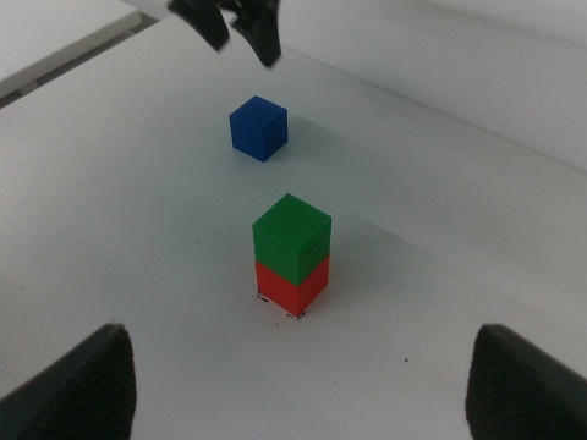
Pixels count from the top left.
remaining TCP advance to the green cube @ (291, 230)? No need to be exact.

33 cm

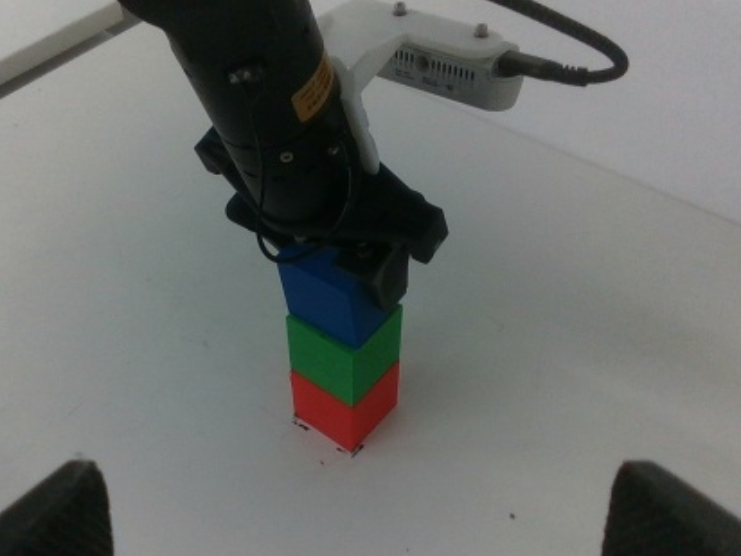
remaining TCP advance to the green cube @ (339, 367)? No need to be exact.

33 cm

